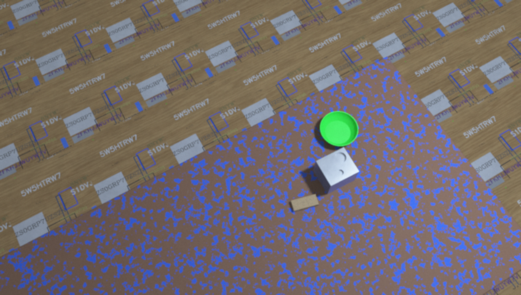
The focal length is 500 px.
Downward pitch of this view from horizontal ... 68°
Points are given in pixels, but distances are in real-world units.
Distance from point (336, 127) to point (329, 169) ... 129mm
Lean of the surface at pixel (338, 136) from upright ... 90°
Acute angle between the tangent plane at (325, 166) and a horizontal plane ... 0°
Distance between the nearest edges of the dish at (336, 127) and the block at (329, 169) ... 15mm
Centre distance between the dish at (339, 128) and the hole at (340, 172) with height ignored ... 110mm
